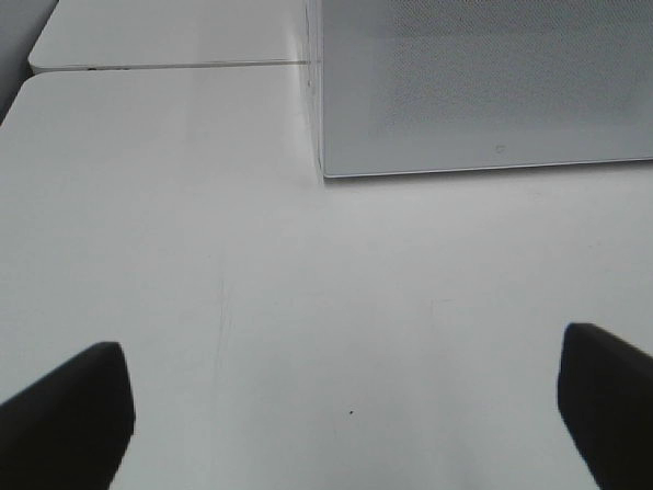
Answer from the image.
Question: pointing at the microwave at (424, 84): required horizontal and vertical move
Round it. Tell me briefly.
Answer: Move 7 centimetres right and 3 centimetres up.

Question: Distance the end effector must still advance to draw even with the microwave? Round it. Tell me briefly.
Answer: 38 centimetres forward.

